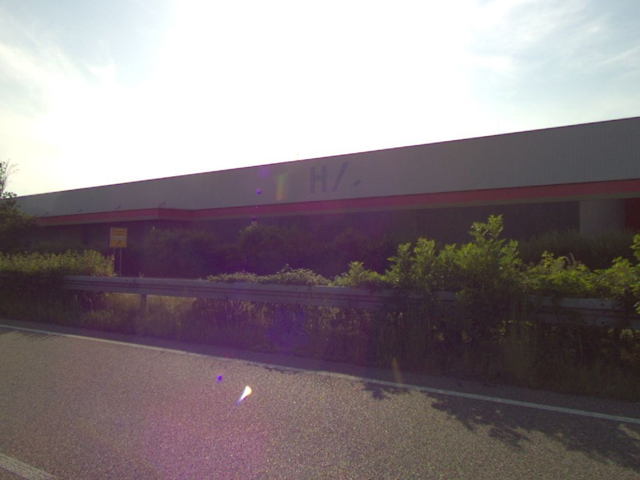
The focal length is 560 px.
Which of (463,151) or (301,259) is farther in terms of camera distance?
(463,151)

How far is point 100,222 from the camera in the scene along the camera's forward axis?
53561 mm

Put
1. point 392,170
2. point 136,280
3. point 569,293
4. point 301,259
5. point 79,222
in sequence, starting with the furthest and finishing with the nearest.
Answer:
1. point 79,222
2. point 392,170
3. point 301,259
4. point 136,280
5. point 569,293

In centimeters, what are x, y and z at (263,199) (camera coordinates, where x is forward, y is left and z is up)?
(4800, 494, 339)

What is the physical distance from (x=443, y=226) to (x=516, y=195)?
488 centimetres

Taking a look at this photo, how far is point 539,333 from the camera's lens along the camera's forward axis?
6.74 meters

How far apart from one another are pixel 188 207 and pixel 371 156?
1939 cm

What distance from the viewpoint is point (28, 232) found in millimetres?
55493

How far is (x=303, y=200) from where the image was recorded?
45.9 meters

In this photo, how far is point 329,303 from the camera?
825 cm

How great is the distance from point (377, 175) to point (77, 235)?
38.6 m

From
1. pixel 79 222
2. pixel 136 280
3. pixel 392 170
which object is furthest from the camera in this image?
pixel 79 222

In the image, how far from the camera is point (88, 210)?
6130cm

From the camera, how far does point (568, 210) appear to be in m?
36.1

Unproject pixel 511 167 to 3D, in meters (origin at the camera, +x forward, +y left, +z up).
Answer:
(37.66, -11.98, 4.49)

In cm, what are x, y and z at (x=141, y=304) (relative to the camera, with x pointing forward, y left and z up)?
(1071, 354, -125)

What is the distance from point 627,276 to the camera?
22.0ft

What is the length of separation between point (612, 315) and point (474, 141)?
1328 inches

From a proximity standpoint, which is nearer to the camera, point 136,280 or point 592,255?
point 136,280

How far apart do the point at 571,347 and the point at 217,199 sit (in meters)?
45.7

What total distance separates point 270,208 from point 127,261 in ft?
42.0

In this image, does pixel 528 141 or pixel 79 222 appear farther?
pixel 79 222

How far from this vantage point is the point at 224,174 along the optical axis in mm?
50384
